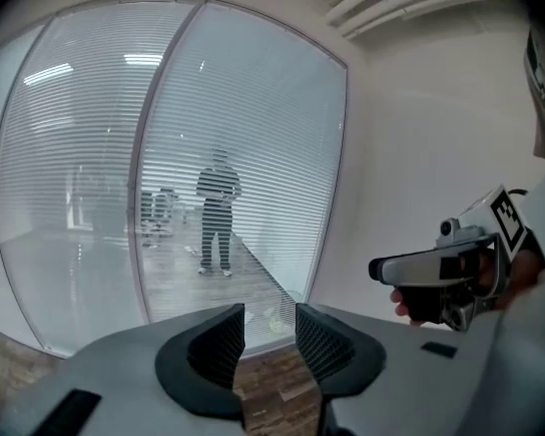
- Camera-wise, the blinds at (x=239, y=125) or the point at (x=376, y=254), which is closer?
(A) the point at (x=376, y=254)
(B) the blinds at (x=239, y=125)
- (B)
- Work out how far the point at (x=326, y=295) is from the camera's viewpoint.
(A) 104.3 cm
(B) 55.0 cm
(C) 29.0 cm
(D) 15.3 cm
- (A)
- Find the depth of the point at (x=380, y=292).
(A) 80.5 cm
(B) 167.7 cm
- (A)
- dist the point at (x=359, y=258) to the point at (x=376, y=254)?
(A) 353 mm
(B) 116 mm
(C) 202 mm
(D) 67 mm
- (B)
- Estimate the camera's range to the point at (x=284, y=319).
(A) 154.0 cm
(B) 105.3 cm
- (B)
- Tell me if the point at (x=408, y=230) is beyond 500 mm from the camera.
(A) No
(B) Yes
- (B)
